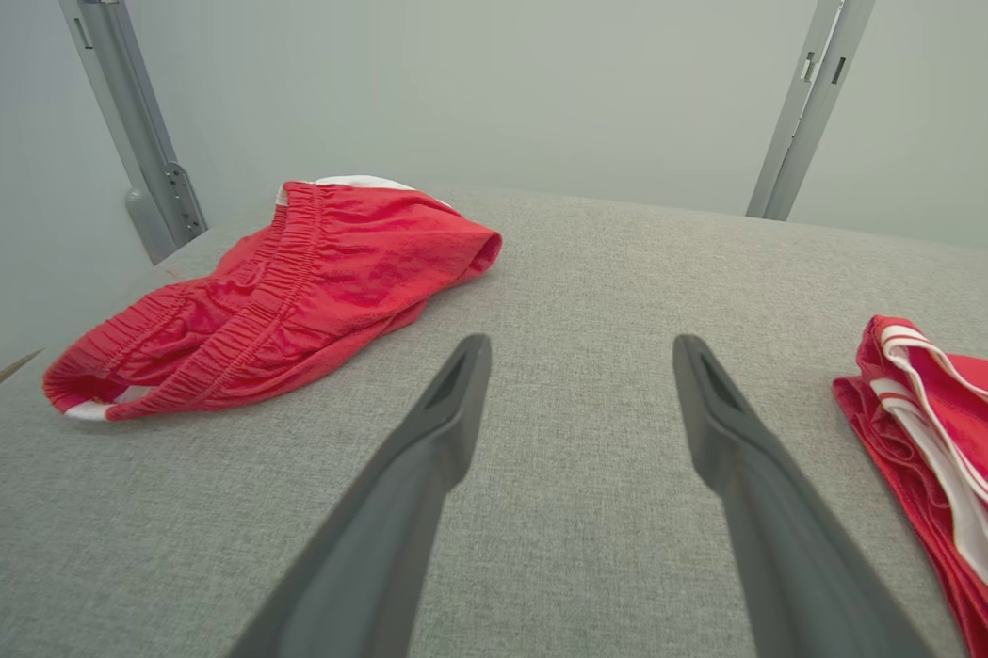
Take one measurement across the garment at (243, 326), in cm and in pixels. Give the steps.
Physical span ~ 20.0 cm
Endpoints: (113, 419), (429, 196)
Span in pixels = sqrt((429 - 113)**2 + (419 - 196)**2) = 387 px
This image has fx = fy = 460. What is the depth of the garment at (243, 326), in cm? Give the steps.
Depth = focal length * physical span / span in pixels = 460 * 20.0 / 387 = 23.8 cm
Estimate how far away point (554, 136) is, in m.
0.715
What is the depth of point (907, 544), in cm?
19.1
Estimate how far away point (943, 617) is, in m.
0.171
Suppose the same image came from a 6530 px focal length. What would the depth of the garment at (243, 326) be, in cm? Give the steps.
Depth = focal length * physical span / span in pixels = 6530 * 20.0 / 387 = 337.5 cm
